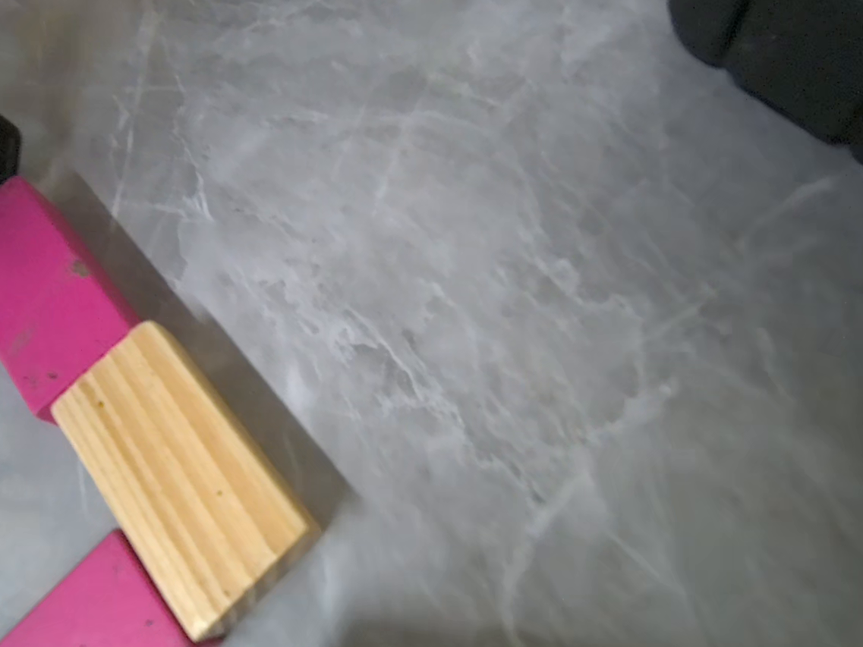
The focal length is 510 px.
Is the width of the wood block above 0.6 inches? Reply YES or NO.
YES.
